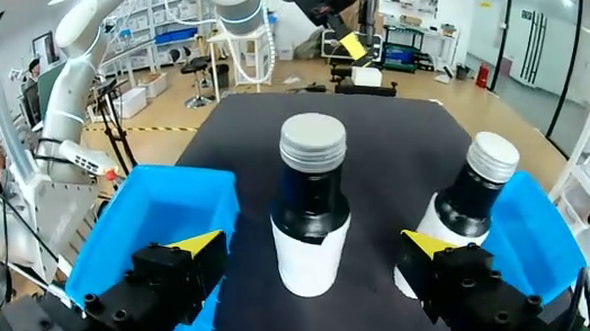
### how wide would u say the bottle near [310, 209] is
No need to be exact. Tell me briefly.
Maybe 2 inches.

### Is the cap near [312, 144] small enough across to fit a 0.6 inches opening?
No.

